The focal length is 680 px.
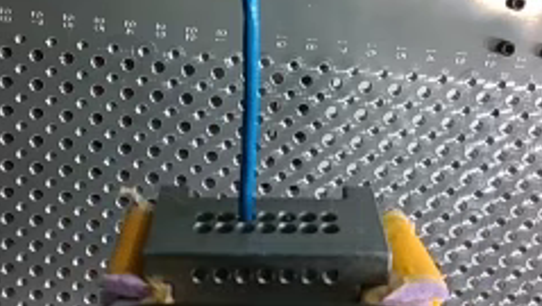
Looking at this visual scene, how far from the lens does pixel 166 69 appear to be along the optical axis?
0.451 m

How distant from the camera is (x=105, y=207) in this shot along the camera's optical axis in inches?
19.01

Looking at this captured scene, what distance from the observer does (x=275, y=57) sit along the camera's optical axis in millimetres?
450

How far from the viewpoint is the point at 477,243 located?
0.501m

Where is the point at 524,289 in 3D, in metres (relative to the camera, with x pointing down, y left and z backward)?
(0.101, -0.189, -0.516)

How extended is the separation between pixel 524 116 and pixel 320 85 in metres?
0.142

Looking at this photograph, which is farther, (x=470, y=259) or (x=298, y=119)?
(x=470, y=259)

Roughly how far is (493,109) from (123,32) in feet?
0.831

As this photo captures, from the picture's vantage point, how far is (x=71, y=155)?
1.539 feet

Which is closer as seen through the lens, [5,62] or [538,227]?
[5,62]

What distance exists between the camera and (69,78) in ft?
1.478

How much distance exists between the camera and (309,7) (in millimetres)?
439

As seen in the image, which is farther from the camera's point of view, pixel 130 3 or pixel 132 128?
pixel 132 128

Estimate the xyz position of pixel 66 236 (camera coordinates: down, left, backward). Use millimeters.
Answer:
(60, 146, -490)

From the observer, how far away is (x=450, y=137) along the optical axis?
1.550ft

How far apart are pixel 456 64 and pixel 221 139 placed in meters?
0.166

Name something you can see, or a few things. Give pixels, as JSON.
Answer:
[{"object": "dark connector", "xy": [264, 245]}]

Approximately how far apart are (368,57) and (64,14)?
7.88 inches
